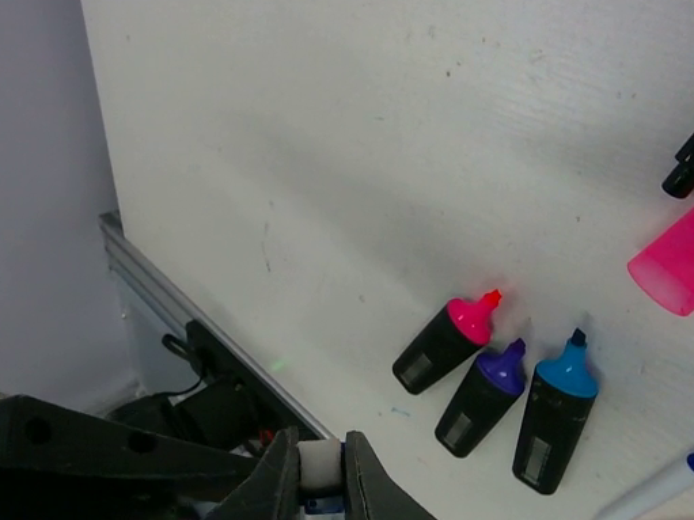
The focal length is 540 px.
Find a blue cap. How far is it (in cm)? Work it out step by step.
Pixel: (565, 372)
Edges: (561, 355), (596, 394)
Apparent span = sqrt((596 - 561)**2 + (394 - 355)**2) = 52 px
Actual span ~ 2.2 cm
Distance = focal length * actual span / apparent span = 540 * 2.2 / 52 = 22.8 cm
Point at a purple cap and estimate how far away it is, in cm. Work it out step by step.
Pixel: (501, 369)
Edges: (478, 367), (522, 367)
Apparent span = 522 - 478 = 44 px
Actual span ~ 2.0 cm
Distance = focal length * actual span / apparent span = 540 * 2.0 / 44 = 24.5 cm
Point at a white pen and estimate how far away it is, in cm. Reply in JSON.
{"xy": [691, 469], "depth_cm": 20.6}
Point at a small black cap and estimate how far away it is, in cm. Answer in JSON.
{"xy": [679, 183], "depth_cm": 16.8}
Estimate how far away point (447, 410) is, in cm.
29.5
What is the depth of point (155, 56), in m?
0.394
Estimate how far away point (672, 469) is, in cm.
21.5
